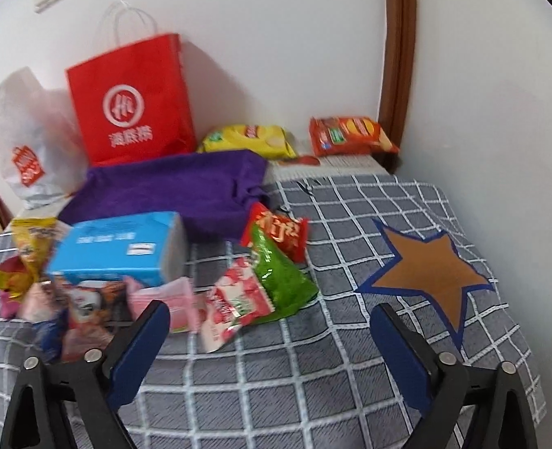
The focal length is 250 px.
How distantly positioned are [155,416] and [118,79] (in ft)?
1.614

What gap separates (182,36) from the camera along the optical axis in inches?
15.14

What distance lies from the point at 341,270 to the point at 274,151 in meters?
0.292

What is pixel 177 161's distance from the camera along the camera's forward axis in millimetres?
432

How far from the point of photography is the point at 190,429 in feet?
0.441

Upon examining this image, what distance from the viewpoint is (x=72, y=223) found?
1.026 feet

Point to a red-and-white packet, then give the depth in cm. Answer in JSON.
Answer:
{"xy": [236, 303], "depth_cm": 19.8}

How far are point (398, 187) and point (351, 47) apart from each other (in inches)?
13.44

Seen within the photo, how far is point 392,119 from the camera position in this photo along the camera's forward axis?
540 mm

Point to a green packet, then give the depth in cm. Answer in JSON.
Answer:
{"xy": [281, 274], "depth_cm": 20.6}

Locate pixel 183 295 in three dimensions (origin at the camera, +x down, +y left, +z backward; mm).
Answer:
(61, 80, -202)

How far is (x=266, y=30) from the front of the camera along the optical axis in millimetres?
408

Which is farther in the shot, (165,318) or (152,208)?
(152,208)

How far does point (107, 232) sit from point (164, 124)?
263 millimetres

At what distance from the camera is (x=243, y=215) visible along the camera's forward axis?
28.1 cm

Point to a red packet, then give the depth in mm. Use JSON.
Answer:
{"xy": [281, 233], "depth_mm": 263}

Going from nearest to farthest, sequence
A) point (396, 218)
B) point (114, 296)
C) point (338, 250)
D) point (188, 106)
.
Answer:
point (114, 296), point (338, 250), point (396, 218), point (188, 106)

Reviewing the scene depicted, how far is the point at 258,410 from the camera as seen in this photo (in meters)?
0.149

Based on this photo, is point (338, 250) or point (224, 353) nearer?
point (224, 353)

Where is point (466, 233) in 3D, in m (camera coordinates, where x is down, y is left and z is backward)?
(0.013, -0.353, -0.366)
